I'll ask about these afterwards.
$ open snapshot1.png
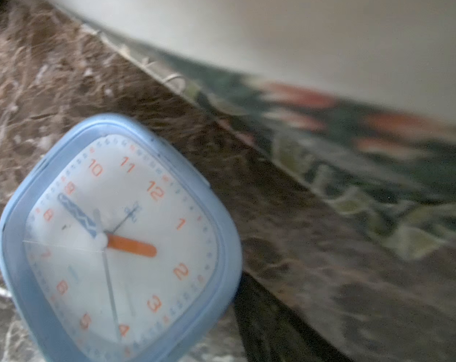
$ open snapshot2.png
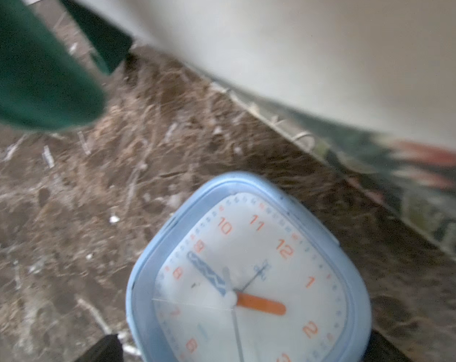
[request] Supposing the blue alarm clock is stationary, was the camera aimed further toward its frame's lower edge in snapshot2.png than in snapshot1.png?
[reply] no
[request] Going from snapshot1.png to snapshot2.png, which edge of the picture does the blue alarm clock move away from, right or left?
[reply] left
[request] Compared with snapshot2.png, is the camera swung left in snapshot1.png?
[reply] no
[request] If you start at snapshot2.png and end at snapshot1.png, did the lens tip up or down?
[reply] down
